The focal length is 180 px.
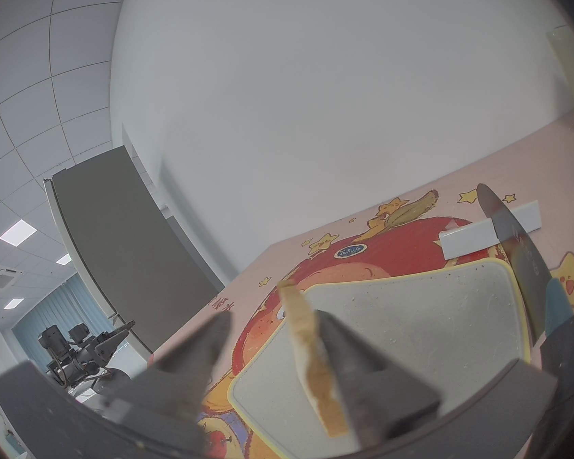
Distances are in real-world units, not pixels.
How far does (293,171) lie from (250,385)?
484mm

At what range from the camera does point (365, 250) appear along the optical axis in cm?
28.1

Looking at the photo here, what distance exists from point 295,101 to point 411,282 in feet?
1.460

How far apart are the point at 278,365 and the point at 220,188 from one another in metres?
0.707

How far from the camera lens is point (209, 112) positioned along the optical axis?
1.746 feet

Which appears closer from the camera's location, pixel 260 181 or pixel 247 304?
pixel 247 304

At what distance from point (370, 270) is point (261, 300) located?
8.66 inches

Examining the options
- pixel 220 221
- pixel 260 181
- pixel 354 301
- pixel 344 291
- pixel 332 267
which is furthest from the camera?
pixel 220 221

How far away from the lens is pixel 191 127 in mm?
628

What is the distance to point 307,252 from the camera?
1.418 feet

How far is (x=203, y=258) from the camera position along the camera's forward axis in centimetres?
134.2

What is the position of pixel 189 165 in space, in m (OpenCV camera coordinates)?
(-0.488, -0.322, 0.776)

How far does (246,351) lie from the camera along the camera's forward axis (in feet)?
0.723

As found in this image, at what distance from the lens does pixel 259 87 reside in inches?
15.70

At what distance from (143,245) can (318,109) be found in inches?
35.85

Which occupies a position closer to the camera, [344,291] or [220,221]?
[344,291]

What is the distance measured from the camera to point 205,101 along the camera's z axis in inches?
20.15

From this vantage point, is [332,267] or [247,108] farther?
[247,108]

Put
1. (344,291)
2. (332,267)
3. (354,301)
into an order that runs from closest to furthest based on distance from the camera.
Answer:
(354,301)
(344,291)
(332,267)

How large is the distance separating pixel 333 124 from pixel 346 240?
0.879 feet

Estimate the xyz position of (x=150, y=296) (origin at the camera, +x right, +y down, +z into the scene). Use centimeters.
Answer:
(-63.1, 32.3, 65.9)

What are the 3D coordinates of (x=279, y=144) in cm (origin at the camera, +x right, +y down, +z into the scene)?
(-1.8, -24.2, 47.0)

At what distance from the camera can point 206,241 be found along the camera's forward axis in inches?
43.70
